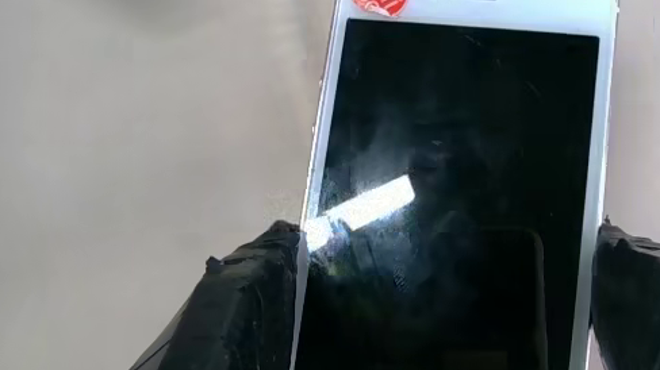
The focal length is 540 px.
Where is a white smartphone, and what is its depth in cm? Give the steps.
Position in the image: (455, 189)
Opposite edges: (305, 235), (589, 262)
Span in the image = √((589 − 305)² + (262 − 235)²) = 285 px
True span ≈ 5.2 cm
Depth = focal length × true span ÷ span in the image = 540 × 5.2 ÷ 285 = 9.9 cm
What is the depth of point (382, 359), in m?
0.095
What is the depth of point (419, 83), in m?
0.105
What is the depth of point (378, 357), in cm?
9.5
